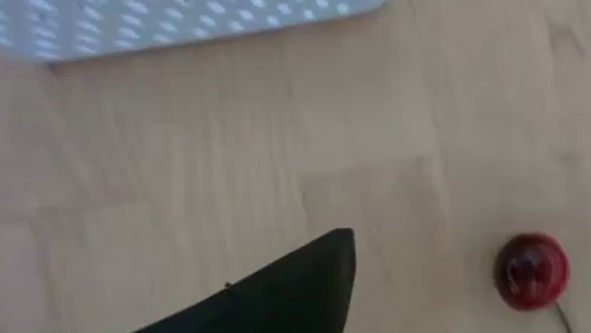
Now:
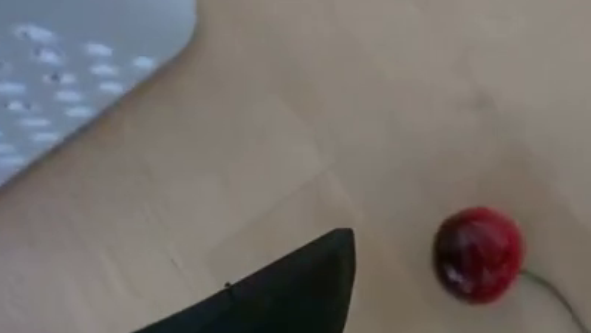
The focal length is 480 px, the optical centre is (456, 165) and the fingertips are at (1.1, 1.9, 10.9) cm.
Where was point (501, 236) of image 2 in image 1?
[556, 262]
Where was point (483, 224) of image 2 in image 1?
[547, 248]
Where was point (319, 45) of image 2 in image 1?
[469, 61]
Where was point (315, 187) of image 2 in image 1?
[419, 164]
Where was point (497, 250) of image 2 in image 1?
[549, 272]
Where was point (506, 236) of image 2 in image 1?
[558, 263]
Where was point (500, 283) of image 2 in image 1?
[539, 299]
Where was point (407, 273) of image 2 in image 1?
[465, 265]
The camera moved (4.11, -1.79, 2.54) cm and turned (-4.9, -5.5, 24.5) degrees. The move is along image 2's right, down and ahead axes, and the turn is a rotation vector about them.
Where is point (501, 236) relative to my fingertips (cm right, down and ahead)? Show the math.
In image 1: (556, 262)
Lens distortion: small
Corrected for the turn = (556, 262) rotated by (4.9, 5.5, -24.5) degrees = (626, 163)
Shift in x = 626 − 501 = 125 px
Pixels from centre = 626 − 456 = 170 px
Depth = (focal length × move right − pixels from centre × move ahead) / shift = (480 × 4.11 − 170 × 2.54) / 125 = (1972.8 − 431.8) / 125 = 1541 / 125 = 12.3 cm
Right of the camera = (x − centre x) × depth / focal length = (501 − 456) × 12.3 / 480 = 1.2 cm
Down from the camera = (y − centre y) × depth / focal length = (236 − 165) × 12.3 / 480 = 1.8 cm
Offset = (right, down, depth) − fingertips = (1.2, 1.8, 12.3) − (1.1, 1.9, 10.9) = (0.1, -0.1, 1.4) cm
Would the fingertips close on that exact spot? maybe
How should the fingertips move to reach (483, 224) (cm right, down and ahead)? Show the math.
In image 1: (547, 248)
Lens distortion: small
Corrected for the turn = (547, 248) rotated by (4.9, 5.5, -24.5) degrees = (612, 153)
Shift in x = 612 − 483 = 129 px
Pixels from centre = 612 − 456 = 156 px
Depth = (focal length × move right − pixels from centre × move ahead) / shift = (480 × 4.11 − 156 × 2.54) / 129 = (1972.8 − 396.24) / 129 = 1576.56 / 129 = 12.2 cm
Right of the camera = (x − centre x) × depth / focal length = (483 − 456) × 12.2 / 480 = 0.7 cm
Down from the camera = (y − centre y) × depth / focal length = (224 − 165) × 12.2 / 480 = 1.5 cm
Offset = (right, down, depth) − fingertips = (0.7, 1.5, 12.2) − (1.1, 1.9, 10.9) = (-0.4, -0.4, 1.3) cm
Would the fingertips close on that exact spot? maybe
